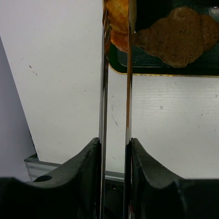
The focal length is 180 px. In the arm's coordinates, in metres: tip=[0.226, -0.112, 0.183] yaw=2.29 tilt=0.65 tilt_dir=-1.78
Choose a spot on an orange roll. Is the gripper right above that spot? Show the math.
Orange roll: pixel (118, 18)
Spot straight below the gripper: (164, 94)
Gap right in the picture ≈ -0.020 m
Gap up in the picture ≈ 0.097 m
Picture right, in the arm's axes = (cos(yaw), sin(yaw)) = (cos(2.29), sin(2.29)) = (-0.659, 0.752)
Picture up, in the arm's axes = (-sin(yaw), cos(yaw)) = (-0.752, -0.659)
Move = gap right × picture right + gap up × picture up = -0.020 × (-0.659, 0.752) + 0.097 × (-0.752, -0.659) = (-0.060, -0.079) m
Target = tip + move = (0.226, -0.112) + (-0.060, -0.079) = (0.166, -0.191) m
Length of the move = √((-0.060)² + (-0.079)²) = 0.099 m
Lined up (within 0.02 m)? 0.099 ≥ 0.02, so no
